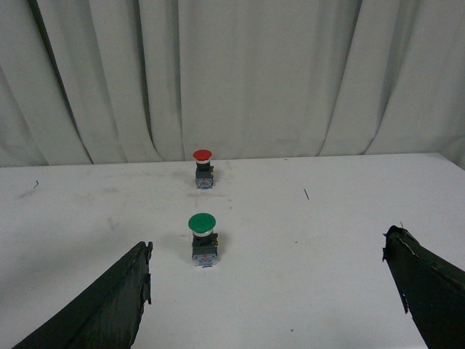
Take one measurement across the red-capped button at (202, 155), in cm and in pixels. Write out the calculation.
Physical span ≈ 3.7 cm
Edge pixels: (193, 155), (211, 155)
Apparent span = 211 − 193 = 18 px
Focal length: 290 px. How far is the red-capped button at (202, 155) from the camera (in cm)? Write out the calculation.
Distance = focal length × physical span / apparent span = 290 × 3.7 / 18 = 59.6 cm
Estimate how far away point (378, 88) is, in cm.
61.0
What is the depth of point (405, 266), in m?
0.089
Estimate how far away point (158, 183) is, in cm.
63.1
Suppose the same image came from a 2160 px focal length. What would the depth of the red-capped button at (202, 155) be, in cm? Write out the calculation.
Distance = focal length × physical span / apparent span = 2160 × 3.7 / 18 = 444.0 cm
